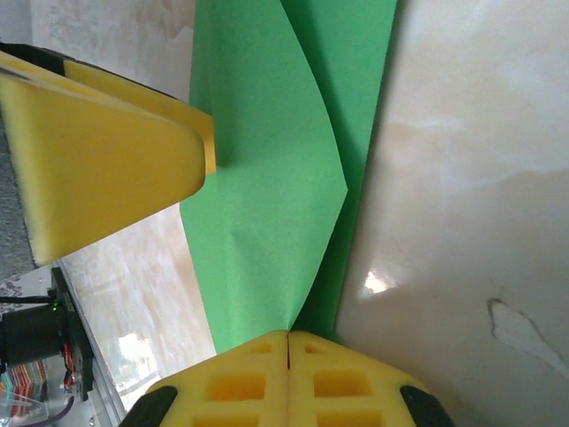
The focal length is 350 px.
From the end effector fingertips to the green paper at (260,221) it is 1.4 in.
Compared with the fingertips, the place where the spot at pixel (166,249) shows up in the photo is higher.
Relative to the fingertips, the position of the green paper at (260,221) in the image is higher.
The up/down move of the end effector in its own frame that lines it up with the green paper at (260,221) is 1.0 in up.
